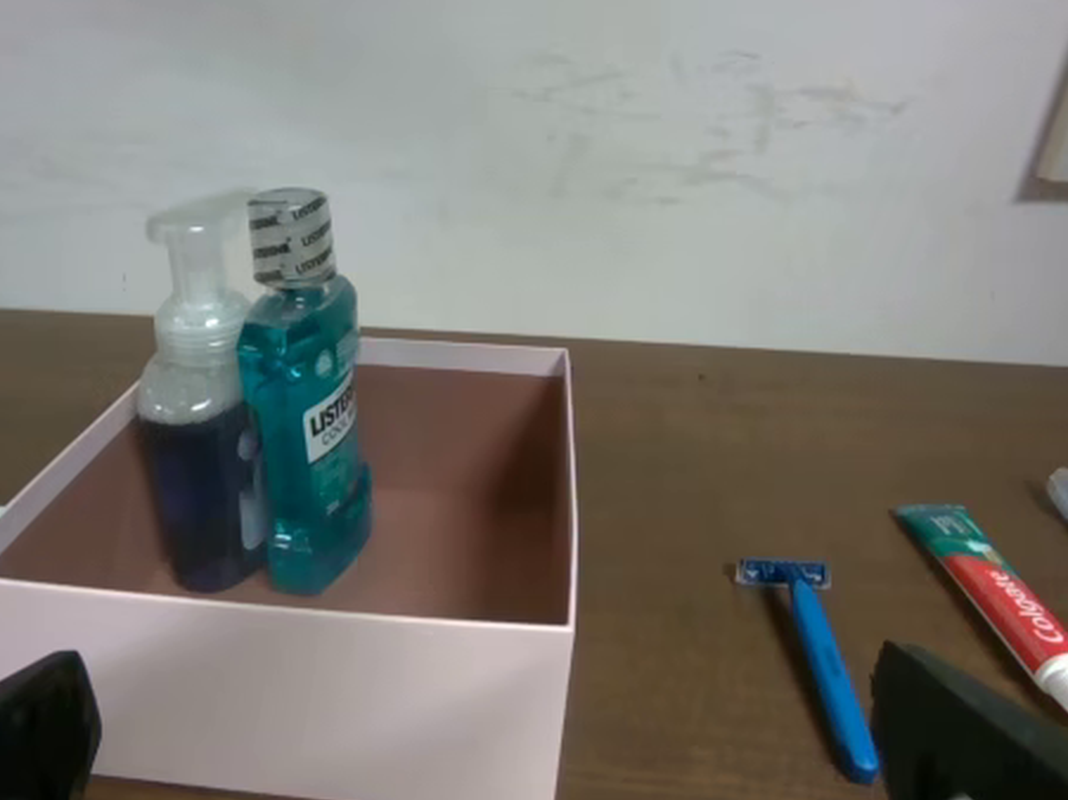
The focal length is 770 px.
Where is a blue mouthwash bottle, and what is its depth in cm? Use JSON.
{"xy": [299, 334], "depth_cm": 30.0}
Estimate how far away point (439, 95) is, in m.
0.55
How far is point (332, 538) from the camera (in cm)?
35.3
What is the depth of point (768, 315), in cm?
60.6
